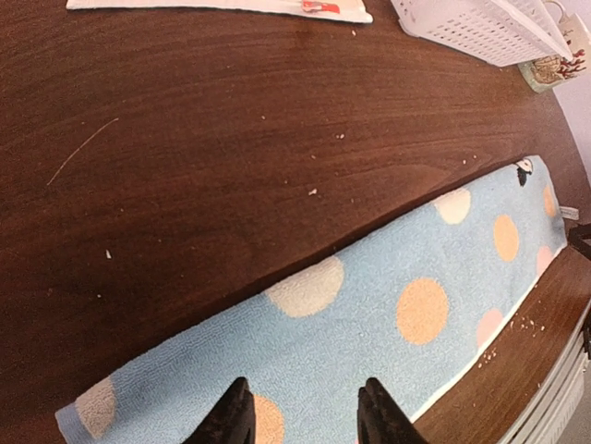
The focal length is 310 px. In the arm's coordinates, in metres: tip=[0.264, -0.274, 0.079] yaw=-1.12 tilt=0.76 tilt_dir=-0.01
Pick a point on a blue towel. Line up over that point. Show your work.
Blue towel: pixel (404, 307)
Going straight down, the gripper lands at: (260, 360)
Offset right in the image ≈ 0.094 m
Offset up in the image ≈ 0.027 m
Image right, in the arm's axes = (cos(yaw), sin(yaw)) = (cos(-1.12), sin(-1.12)) = (0.436, -0.900)
Image up, in the arm's axes = (-sin(yaw), cos(yaw)) = (0.900, 0.436)
Move = offset right × image right + offset up × image up = 0.094 × (0.436, -0.900) + 0.027 × (0.900, 0.436) = (0.065, -0.073) m
Target = tip + move = (0.264, -0.274) + (0.065, -0.073) = (0.329, -0.347) m
Distance to move = √(0.065² + (-0.073)²) = 0.098 m
Already lined up (within 0.02 m)? 0.098 ≥ 0.02, so no
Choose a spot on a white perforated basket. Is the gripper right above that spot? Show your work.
White perforated basket: pixel (505, 32)
Going straight down, the gripper lands at: (260, 360)
Offset right in the image ≈ 0.212 m
Offset up in the image ≈ 0.277 m
Image right, in the arm's axes = (cos(yaw), sin(yaw)) = (cos(-1.12), sin(-1.12)) = (0.436, -0.900)
Image up, in the arm's axes = (-sin(yaw), cos(yaw)) = (0.900, 0.436)
Move = offset right × image right + offset up × image up = 0.212 × (0.436, -0.900) + 0.277 × (0.900, 0.436) = (0.342, -0.070) m
Target = tip + move = (0.264, -0.274) + (0.342, -0.070) = (0.606, -0.344) m
Distance to move = √(0.342² + (-0.070)²) = 0.349 m
Lined up (within 0.02 m)? 0.349 ≥ 0.02, so no
